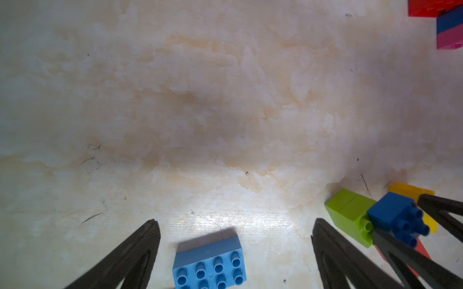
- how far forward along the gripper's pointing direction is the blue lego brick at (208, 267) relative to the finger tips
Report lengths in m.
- 0.020 m
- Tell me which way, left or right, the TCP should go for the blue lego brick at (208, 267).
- Left
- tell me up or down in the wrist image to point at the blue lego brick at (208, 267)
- Down
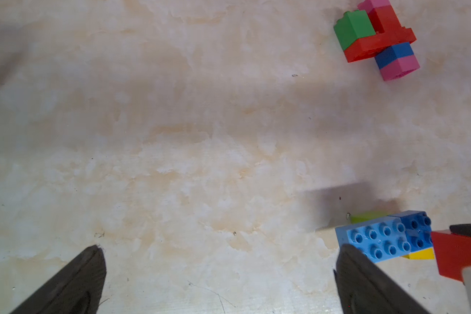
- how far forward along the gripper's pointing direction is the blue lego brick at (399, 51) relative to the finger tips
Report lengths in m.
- 0.280 m
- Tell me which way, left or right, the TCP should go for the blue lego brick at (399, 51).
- Right
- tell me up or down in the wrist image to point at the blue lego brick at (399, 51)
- Up
